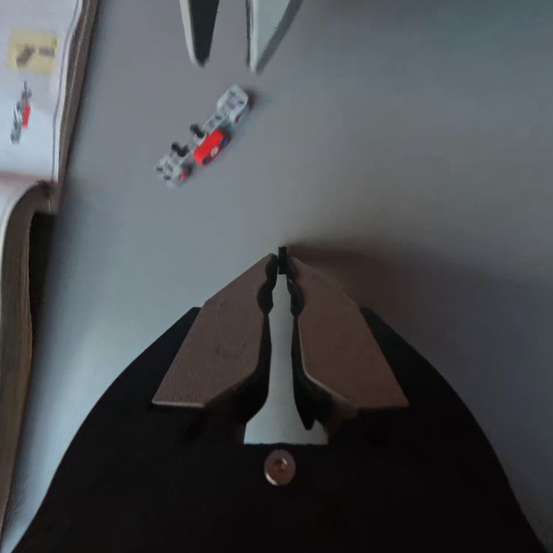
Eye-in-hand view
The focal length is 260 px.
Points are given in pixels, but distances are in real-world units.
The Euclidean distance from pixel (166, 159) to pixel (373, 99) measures 131 millimetres.
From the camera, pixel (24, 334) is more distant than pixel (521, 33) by 34 millimetres.
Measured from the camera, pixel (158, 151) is 181 millimetres away.
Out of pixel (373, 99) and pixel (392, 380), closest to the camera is pixel (392, 380).
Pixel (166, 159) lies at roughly 171 millimetres from the camera.
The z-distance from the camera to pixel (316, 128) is 162 millimetres.
